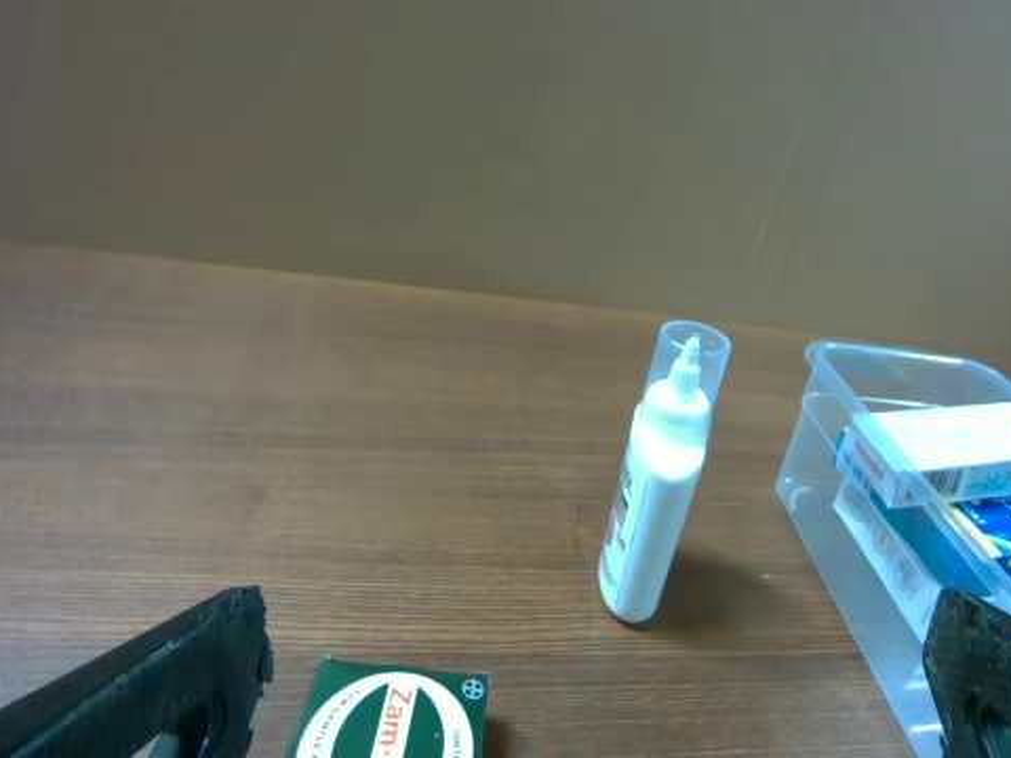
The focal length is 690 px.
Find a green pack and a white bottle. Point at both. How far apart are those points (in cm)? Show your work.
Green pack: pixel (394, 714), depth ≈ 22.8 cm
White bottle: pixel (651, 495), depth ≈ 27.6 cm
Difference across the image ≈ 11.1 cm
Depth difference = 27.6 − 22.8 = 4.8 cm
Distance = √(difference across the image² + depth difference²) = √(11.1² + 4.8²) = 12.1 cm
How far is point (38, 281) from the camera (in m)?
0.475
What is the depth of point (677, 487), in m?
0.274
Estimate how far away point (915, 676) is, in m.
0.296
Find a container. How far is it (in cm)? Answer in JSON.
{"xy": [851, 535], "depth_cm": 34.6}
